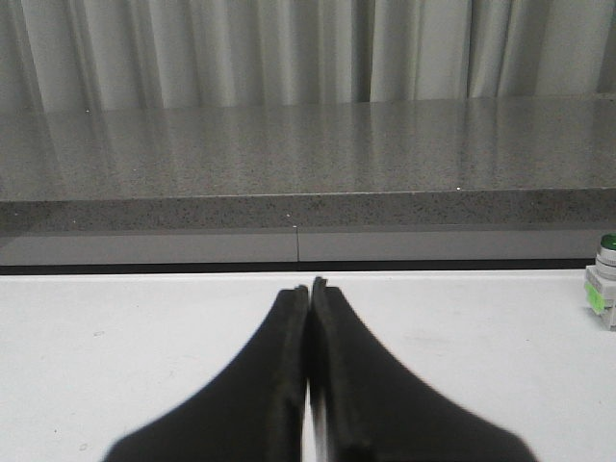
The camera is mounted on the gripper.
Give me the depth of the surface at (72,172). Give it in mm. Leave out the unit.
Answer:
641
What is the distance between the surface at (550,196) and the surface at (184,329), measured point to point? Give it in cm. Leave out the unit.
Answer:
39.1
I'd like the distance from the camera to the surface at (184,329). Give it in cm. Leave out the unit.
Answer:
45.8
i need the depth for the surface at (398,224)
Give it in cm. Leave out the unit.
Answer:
51.6
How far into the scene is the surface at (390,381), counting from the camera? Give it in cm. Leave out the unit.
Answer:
7.7
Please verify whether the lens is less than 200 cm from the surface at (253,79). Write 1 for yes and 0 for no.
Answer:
1
